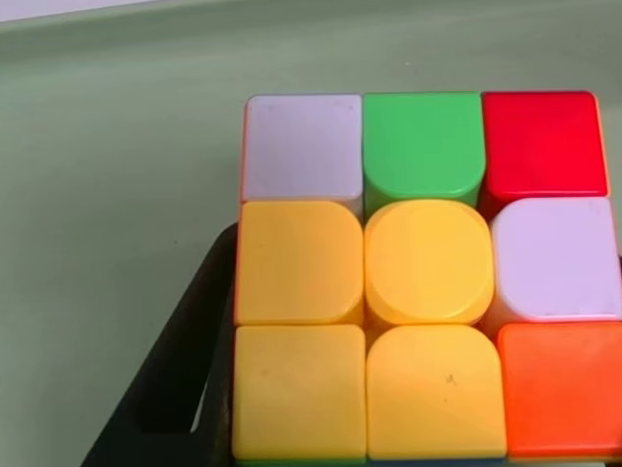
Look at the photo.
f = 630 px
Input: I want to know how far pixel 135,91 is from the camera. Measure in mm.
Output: approximately 171 millimeters
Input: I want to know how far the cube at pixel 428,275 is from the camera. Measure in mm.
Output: approximately 96 millimeters
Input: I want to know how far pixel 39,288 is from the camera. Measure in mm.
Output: approximately 155 millimeters
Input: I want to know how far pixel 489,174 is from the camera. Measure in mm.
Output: approximately 101 millimeters
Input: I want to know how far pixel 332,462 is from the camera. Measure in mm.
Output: approximately 89 millimeters
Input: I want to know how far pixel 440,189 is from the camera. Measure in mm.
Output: approximately 101 millimeters
